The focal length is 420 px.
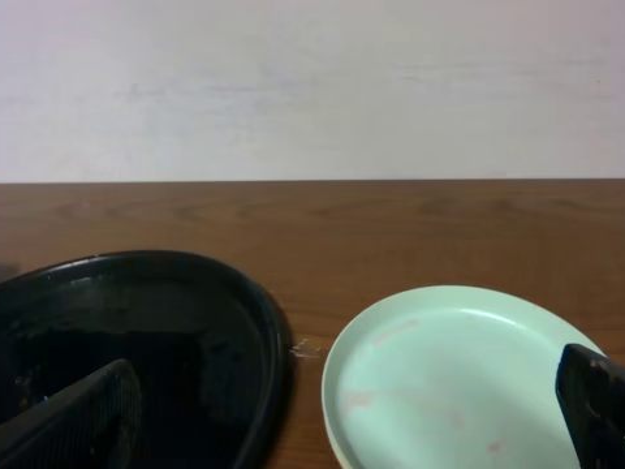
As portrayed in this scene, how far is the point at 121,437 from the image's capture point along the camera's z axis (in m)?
0.09

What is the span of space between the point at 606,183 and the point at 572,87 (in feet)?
0.45

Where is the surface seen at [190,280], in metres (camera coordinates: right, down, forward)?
(-0.120, 0.046, 0.426)

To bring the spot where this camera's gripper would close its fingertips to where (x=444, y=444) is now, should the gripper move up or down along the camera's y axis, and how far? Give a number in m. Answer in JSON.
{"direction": "down", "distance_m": 0.090}

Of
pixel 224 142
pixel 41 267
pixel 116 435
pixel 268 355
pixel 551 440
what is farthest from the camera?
pixel 224 142

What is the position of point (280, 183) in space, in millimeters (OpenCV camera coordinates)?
(-47, -77, 636)

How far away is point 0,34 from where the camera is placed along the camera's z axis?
62.7 centimetres

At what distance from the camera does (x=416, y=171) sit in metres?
0.58

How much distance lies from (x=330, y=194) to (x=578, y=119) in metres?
0.33

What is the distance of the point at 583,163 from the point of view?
52.9cm

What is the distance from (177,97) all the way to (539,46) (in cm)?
47.7

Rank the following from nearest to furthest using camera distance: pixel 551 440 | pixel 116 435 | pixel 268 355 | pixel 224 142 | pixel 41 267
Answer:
pixel 116 435 < pixel 551 440 < pixel 268 355 < pixel 41 267 < pixel 224 142

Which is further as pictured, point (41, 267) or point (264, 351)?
point (41, 267)

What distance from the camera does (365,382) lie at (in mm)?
289

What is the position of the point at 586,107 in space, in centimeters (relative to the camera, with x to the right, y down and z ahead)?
(33.7, -15.6, 49.7)

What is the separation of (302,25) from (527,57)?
0.28 metres

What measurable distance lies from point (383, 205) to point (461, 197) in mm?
102

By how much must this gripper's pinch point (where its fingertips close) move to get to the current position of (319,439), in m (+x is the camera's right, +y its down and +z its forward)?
(0.000, 0.096, 0.175)

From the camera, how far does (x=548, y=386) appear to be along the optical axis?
10.56 inches

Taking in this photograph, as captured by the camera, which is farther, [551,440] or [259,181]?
[259,181]

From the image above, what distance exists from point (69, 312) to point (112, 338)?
7.3cm

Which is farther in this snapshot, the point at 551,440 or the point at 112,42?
the point at 112,42

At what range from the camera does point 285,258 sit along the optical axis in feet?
1.50

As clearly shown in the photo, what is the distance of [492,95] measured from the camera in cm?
51.3

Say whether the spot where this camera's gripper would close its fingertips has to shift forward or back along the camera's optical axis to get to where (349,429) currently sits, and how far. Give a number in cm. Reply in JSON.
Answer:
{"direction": "forward", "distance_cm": 16.6}

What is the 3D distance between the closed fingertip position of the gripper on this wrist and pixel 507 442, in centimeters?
20.3

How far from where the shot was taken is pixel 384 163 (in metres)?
0.59
